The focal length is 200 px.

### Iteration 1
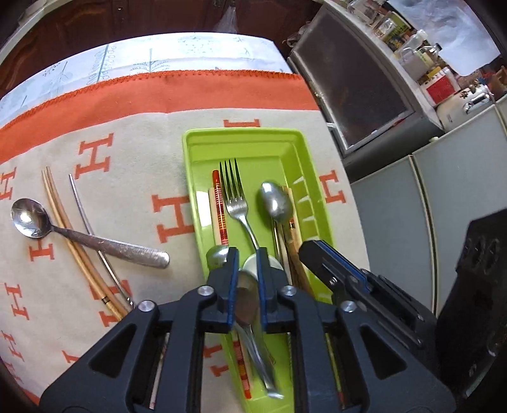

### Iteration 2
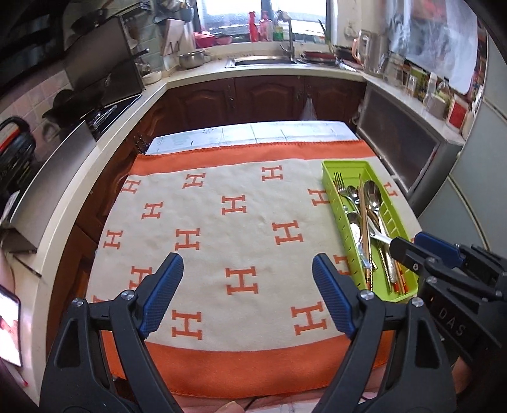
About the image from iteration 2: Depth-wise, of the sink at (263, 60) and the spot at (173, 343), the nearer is the spot at (173, 343).
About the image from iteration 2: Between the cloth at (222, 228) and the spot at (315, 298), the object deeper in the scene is the cloth at (222, 228).
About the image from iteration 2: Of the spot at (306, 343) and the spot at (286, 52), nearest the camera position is the spot at (306, 343).
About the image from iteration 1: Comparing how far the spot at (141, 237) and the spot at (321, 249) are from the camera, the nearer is the spot at (321, 249).
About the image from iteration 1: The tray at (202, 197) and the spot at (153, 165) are 2.3 inches apart.
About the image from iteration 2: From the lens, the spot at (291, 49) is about 39.6 inches away.
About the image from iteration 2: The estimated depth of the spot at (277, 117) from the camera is 39.3 inches.
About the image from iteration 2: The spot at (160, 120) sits 31.0 inches from the camera.
